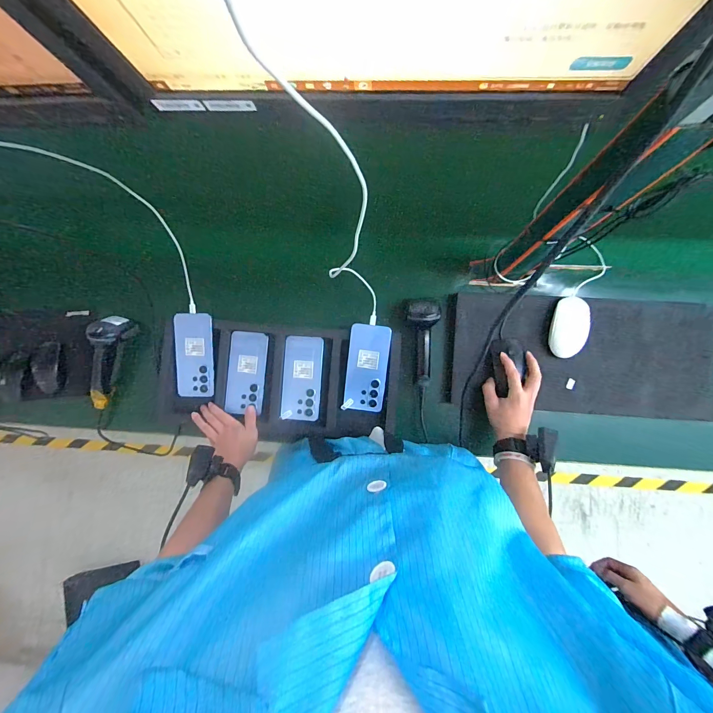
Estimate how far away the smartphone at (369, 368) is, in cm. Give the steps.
Edge pixels: (372, 324), (362, 411)
Real size across the view ~ 17.1 cm
Apparent size = sqrt((372 - 362)**2 + (411 - 324)**2) = 88 px
Focal length ~ 340 px
Distance from the camera = focal length * real size / apparent size = 340 * 17.1 / 88 = 66.1 cm
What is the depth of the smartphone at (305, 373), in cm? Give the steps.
Edge pixels: (305, 336), (299, 420)
Real size across the view ~ 17.1 cm
Apparent size = sqrt((305 - 299)**2 + (420 - 336)**2) = 84 px
Distance from the camera = focal length * real size / apparent size = 340 * 17.1 / 84 = 69.2 cm
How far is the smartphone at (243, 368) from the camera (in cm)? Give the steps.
Edge pixels: (248, 331), (240, 414)
Real size across the view ~ 17.0 cm
Apparent size = sqrt((248 - 240)**2 + (414 - 331)**2) = 83 px
Distance from the camera = focal length * real size / apparent size = 340 * 17.0 / 83 = 69.6 cm
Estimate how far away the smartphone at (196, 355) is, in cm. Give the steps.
Edge pixels: (192, 313), (195, 398)
Real size across the view ~ 17.2 cm
Apparent size = sqrt((195 - 192)**2 + (398 - 313)**2) = 85 px
Distance from the camera = focal length * real size / apparent size = 340 * 17.2 / 85 = 68.8 cm
